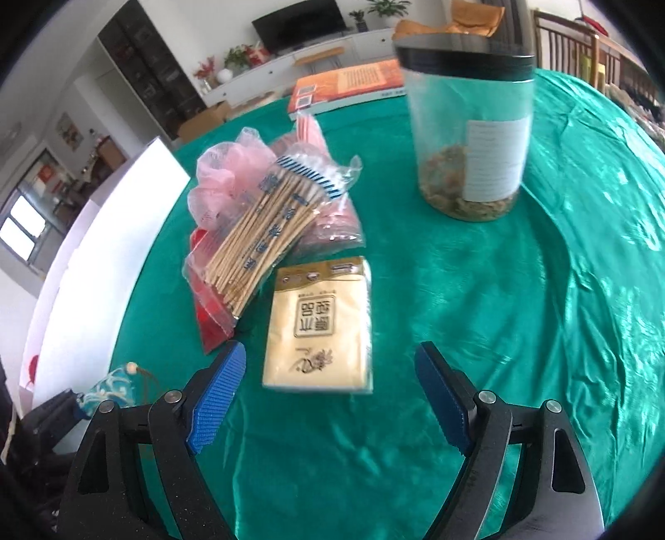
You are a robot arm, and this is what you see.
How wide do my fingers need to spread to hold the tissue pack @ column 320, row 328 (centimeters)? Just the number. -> 6
